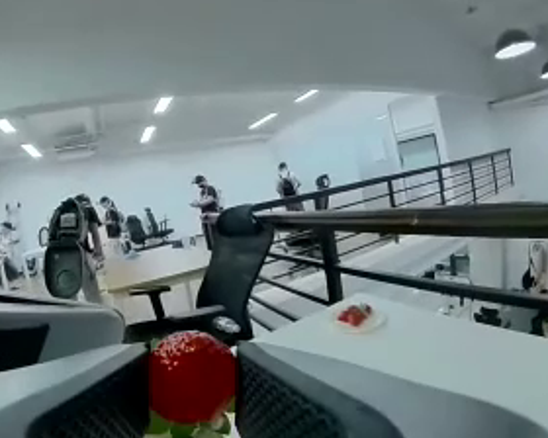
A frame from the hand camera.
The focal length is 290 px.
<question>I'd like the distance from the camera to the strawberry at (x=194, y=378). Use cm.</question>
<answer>around 9.3 cm</answer>
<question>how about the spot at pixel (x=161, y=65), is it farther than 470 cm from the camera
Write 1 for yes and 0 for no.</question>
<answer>0</answer>
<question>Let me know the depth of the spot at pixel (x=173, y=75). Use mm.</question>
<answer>around 2333 mm</answer>
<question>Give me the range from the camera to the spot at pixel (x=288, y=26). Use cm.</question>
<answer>around 287.6 cm</answer>
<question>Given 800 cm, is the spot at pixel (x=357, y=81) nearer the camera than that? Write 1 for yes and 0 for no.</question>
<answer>1</answer>
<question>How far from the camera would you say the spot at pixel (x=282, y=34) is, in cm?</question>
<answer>around 285.7 cm</answer>
